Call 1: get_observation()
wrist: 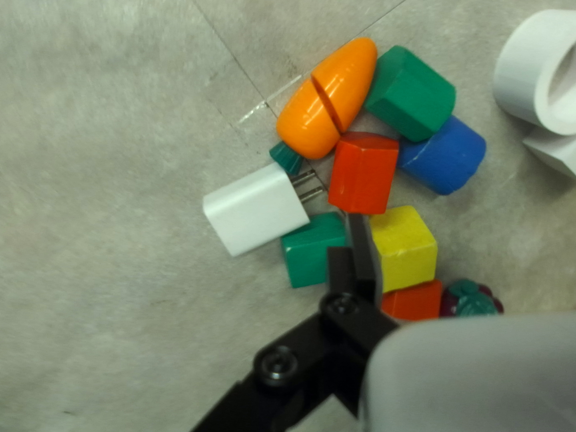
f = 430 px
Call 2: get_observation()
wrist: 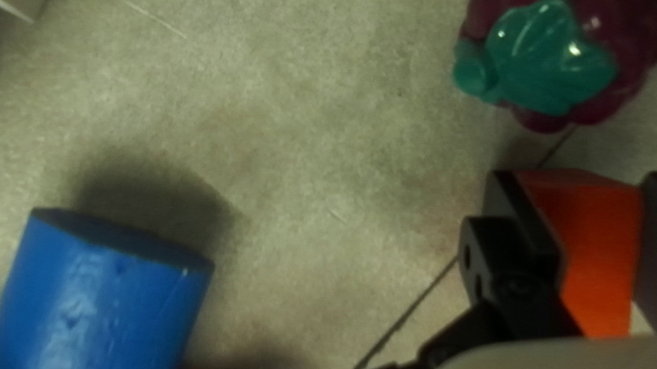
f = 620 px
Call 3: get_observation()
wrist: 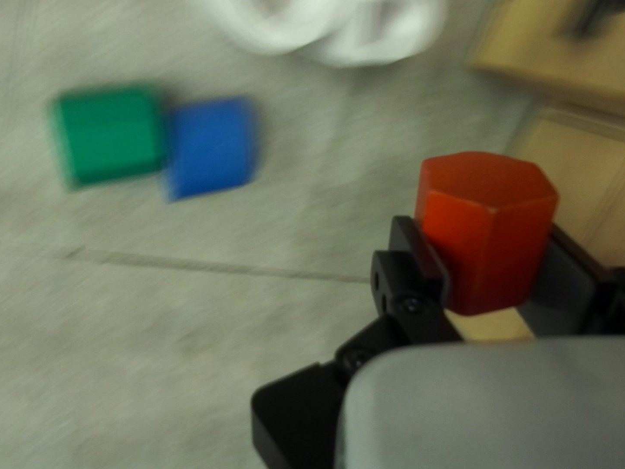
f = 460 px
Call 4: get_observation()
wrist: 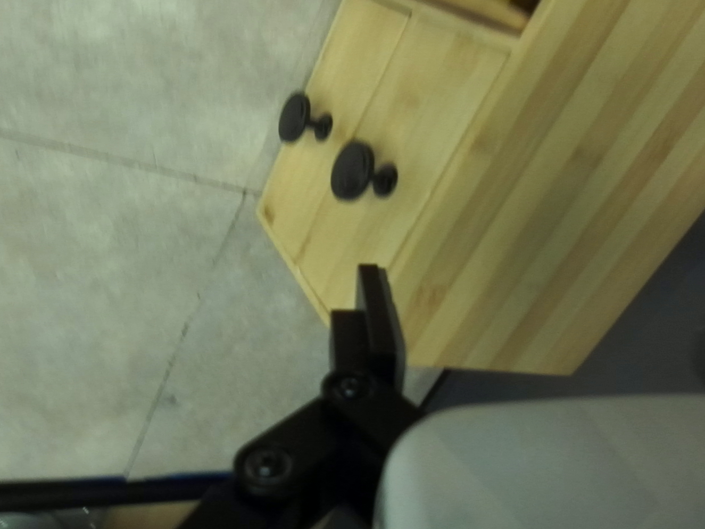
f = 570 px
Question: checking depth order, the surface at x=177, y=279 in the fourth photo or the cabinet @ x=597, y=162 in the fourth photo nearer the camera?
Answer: The cabinet @ x=597, y=162 in the fourth photo is nearer.

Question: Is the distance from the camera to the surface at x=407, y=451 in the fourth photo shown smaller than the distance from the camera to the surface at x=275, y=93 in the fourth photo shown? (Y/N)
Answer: Y

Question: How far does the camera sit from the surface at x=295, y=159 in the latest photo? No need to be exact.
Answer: The camera is 36 cm from the surface at x=295, y=159 in the latest photo.

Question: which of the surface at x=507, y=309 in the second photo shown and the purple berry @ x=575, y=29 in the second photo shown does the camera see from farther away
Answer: The purple berry @ x=575, y=29 in the second photo shown is the farther one.

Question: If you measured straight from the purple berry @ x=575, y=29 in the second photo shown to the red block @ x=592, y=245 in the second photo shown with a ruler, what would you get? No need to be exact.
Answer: Around 5 cm.

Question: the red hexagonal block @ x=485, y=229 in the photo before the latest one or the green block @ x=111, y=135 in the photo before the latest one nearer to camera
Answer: The red hexagonal block, it seems.

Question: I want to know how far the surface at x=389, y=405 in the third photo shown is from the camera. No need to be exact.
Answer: The camera is 7 cm from the surface at x=389, y=405 in the third photo shown.

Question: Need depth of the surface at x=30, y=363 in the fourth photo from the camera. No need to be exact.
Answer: It's 40 cm away.

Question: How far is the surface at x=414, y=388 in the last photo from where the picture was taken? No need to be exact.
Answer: 63 cm or so.

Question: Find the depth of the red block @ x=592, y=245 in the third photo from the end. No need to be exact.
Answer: About 15 cm from the camera.

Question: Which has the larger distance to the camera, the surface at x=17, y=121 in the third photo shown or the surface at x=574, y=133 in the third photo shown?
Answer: The surface at x=574, y=133 in the third photo shown is further.

